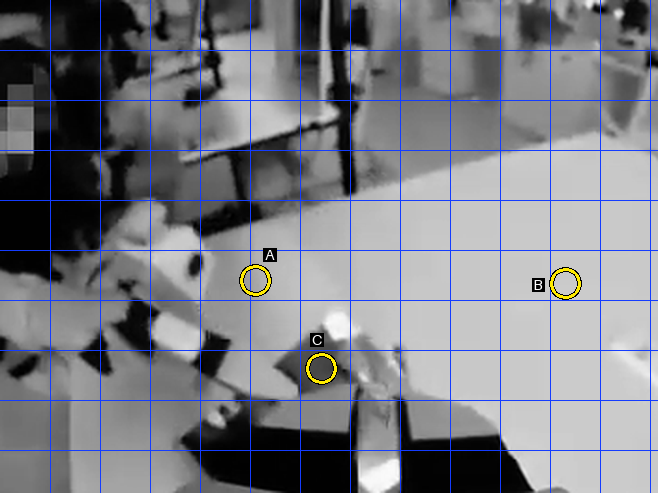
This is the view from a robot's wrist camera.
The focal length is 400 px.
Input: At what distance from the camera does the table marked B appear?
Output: Around 44.4 cm.
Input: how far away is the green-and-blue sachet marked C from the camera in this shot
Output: That's 24.0 cm.
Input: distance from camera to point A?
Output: Depth: 51.9 cm.
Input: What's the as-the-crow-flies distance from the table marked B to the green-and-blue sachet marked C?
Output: Best guess: 36.6 cm.
